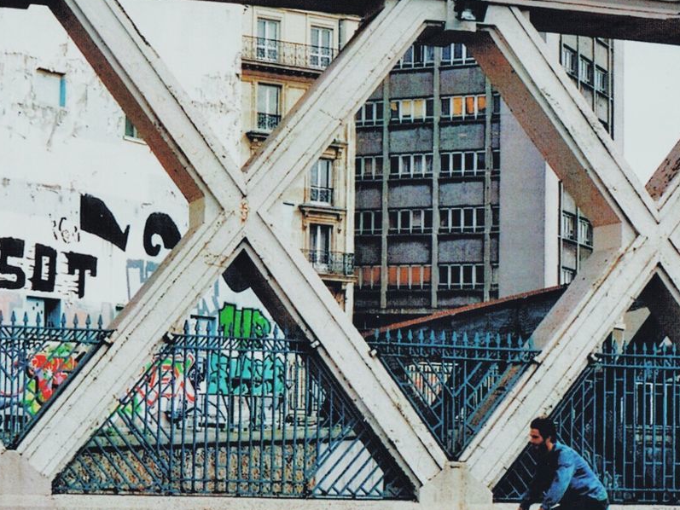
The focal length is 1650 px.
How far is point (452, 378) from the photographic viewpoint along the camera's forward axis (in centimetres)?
1670

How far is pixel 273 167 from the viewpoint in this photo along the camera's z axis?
1625cm

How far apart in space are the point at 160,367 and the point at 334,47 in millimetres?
58803

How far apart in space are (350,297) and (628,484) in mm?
55513

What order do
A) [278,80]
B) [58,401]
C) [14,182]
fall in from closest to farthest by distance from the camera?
1. [58,401]
2. [14,182]
3. [278,80]

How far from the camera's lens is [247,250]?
16.2m

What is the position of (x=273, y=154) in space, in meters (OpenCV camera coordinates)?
(-0.65, -0.99, 16.25)

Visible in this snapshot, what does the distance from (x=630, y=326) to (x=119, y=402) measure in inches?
553

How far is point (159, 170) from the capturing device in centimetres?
4791

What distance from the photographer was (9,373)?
15.3 meters

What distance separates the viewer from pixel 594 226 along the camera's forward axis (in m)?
17.9

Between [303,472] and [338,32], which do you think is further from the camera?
[338,32]

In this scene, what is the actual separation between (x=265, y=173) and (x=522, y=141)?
6332 cm

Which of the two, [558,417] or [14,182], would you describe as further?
[14,182]

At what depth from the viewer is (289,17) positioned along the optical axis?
71061 mm

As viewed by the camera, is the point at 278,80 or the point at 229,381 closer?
the point at 229,381

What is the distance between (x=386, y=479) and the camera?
1638 cm

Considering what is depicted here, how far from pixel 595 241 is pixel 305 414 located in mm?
4102

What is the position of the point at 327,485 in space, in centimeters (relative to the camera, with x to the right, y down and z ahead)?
(-12, 225, 1603)

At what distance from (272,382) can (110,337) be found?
1.62 meters

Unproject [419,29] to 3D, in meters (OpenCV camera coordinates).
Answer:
(0.80, -2.29, 16.73)

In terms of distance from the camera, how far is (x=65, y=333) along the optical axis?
1535 centimetres

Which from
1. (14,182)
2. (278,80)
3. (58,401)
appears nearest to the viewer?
(58,401)
